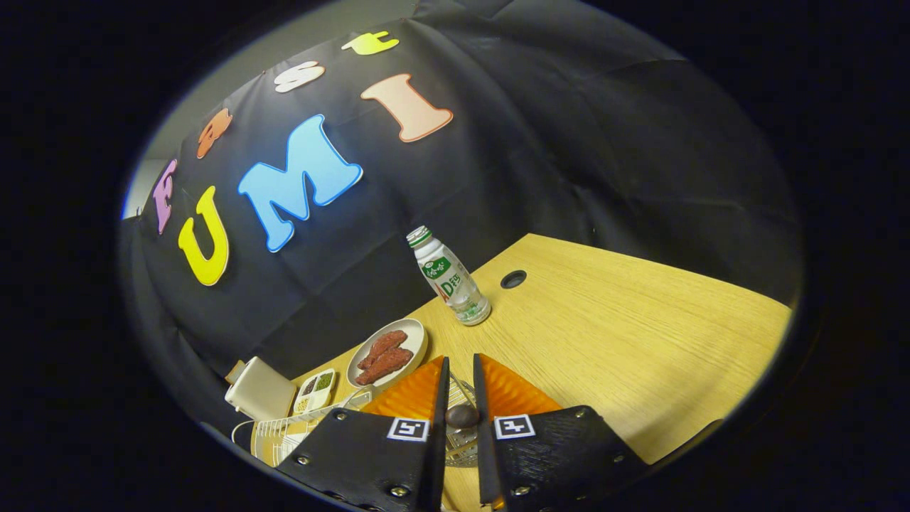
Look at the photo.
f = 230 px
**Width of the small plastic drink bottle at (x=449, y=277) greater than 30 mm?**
yes

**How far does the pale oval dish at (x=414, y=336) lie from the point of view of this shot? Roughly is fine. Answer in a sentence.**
Along the camera's viewing axis, the pale oval dish at (x=414, y=336) is 430 mm out.

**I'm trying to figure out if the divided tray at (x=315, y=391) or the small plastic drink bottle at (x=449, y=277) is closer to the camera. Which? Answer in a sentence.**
Between the divided tray at (x=315, y=391) and the small plastic drink bottle at (x=449, y=277), the lens is nearest to the small plastic drink bottle.

